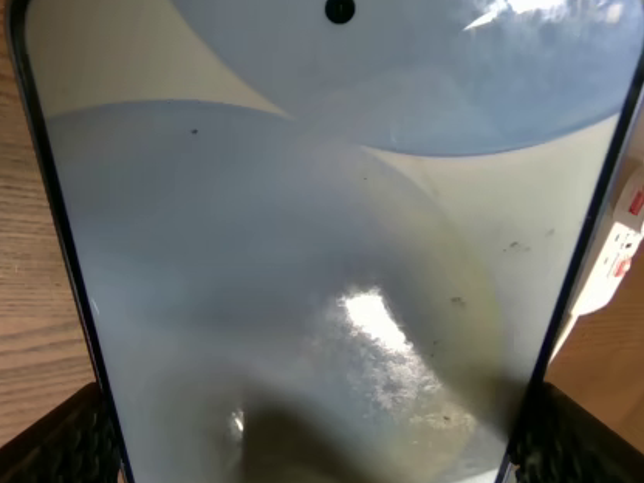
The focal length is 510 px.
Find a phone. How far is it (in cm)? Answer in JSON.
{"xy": [330, 127], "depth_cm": 6.6}
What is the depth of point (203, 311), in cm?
7.9
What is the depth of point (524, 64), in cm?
6.2
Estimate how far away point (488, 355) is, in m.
0.083
